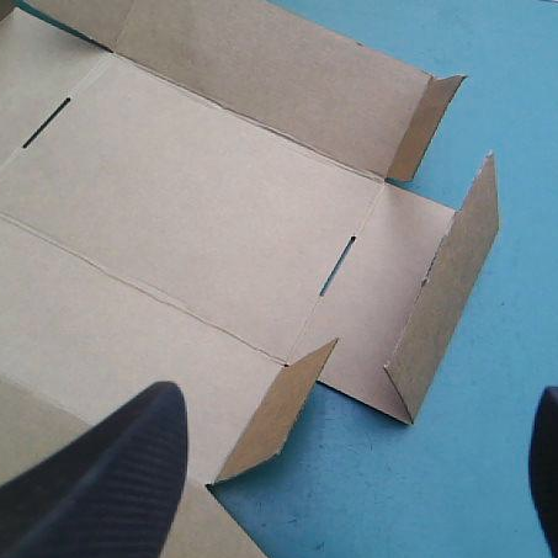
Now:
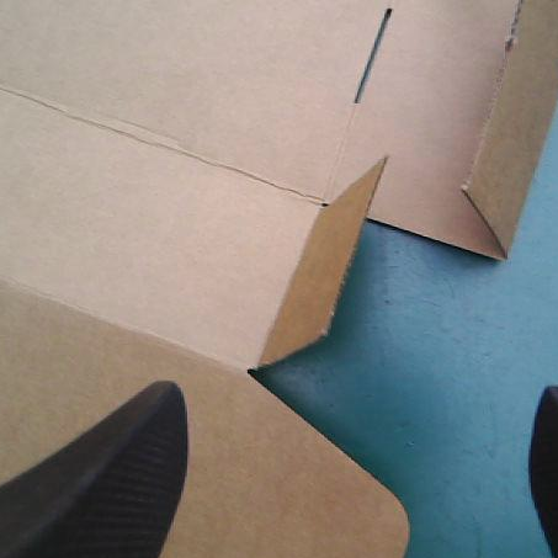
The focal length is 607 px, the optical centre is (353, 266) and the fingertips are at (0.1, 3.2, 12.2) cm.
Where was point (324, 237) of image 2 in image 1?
[283, 388]
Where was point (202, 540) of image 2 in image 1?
out of view
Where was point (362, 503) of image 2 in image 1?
out of view
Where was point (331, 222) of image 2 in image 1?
[290, 378]
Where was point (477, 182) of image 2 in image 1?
[394, 364]
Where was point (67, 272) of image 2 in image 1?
[79, 390]
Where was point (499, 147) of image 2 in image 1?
[411, 343]
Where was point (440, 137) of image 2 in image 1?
[376, 329]
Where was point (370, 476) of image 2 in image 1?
out of view
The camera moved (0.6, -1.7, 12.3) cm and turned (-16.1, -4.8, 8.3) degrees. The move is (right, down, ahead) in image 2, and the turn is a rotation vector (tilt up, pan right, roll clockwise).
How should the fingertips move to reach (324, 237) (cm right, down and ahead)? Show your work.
In image 1: (283, 388)
Lens distortion: small
With the camera's turn undone = (283, 388) rotated by (16.1, 4.8, -8.3) degrees = (341, 221)
Disparity in x = 341 - 324 = 17 px
Pixels from centre = 341 - 353 = -12 px
Depth = (focal length · move right - pixels from centre · move ahead) / disparity = (607 · 0.6 - (-12) · 12.3) / 17 = (364.2 - (-147.6)) / 17 = 511.8 / 17 = 30.1 cm
Right of the camera = (x - centre x) · depth / focal length = (324 - 353) · 30.1 / 607 = -1.4 cm
Down from the camera = (y - centre y) · depth / focal length = (237 - 266) · 30.1 / 607 = -1.4 cm
Offset = (right, down, depth) - fingertips = (-1.4, -1.4, 30.1) - (0.1, 3.2, 12.2) = (-1.5, -4.6, 17.9) cm
Between the fingers? no
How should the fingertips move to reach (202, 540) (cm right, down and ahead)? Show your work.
In image 1: out of view, so can't triangulate
Depth by eye ≈ 29.6 cm
Right of the camera ≈ -7.3 cm
Down from the camera ≈ 13.2 cm
Offset = (right, down, depth) - fingertips = (-7.3, 13.2, 29.6) - (0.1, 3.2, 12.2) = (-7.4, 10.0, 17.4) cm
Between the fingers? no
